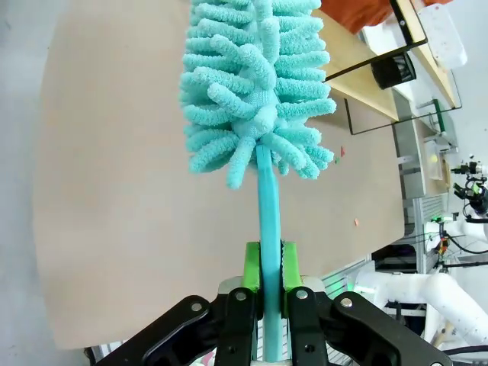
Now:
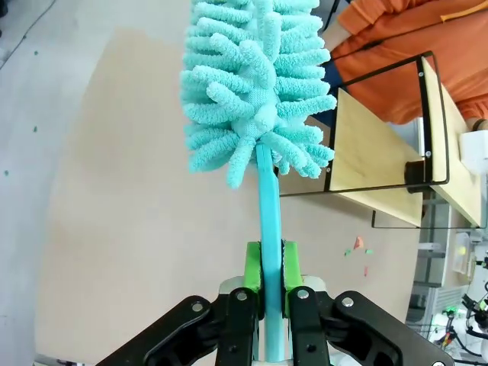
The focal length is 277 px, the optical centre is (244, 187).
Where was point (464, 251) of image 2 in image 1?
[436, 158]
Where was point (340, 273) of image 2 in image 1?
[336, 180]
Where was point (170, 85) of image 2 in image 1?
[133, 21]
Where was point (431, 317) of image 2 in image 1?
[423, 227]
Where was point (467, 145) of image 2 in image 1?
[426, 26]
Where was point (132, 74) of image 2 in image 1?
[94, 17]
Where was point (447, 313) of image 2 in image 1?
[436, 220]
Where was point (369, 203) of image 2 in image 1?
[351, 95]
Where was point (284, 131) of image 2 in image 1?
moved
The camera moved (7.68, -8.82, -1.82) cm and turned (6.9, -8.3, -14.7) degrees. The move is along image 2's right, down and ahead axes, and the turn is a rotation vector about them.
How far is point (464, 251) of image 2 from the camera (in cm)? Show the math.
In image 1: (436, 158)
Lens distortion: too large to triangulate
Estimated depth ≈ 170.6 cm
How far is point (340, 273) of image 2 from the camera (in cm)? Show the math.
In image 1: (336, 180)
Lens distortion: too large to triangulate
Estimated depth ≈ 68.6 cm
